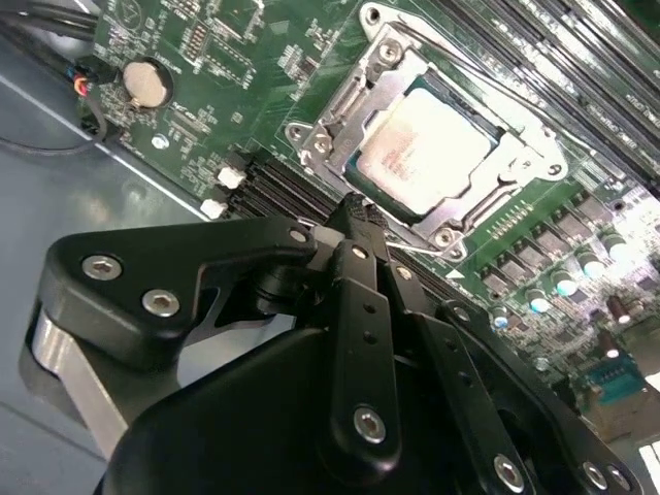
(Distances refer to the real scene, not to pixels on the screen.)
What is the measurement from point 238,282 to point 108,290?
4.2 centimetres

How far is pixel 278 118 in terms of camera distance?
18.0cm

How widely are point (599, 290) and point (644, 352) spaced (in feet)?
0.107

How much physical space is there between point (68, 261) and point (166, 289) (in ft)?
0.053

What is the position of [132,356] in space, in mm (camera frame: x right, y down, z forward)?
(-32, 18, 67)

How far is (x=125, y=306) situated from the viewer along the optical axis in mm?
66

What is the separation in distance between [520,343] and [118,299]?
0.678 ft

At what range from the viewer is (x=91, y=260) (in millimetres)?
70

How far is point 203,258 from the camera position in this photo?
3.34 inches

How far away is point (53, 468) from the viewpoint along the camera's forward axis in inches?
4.30

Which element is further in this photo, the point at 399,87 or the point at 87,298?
the point at 399,87

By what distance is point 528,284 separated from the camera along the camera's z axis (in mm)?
196

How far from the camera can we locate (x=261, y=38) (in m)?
0.164

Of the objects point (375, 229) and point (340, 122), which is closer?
point (375, 229)

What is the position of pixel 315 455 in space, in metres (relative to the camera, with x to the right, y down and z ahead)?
(-0.002, 0.031, 0.061)

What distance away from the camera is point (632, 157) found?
153mm
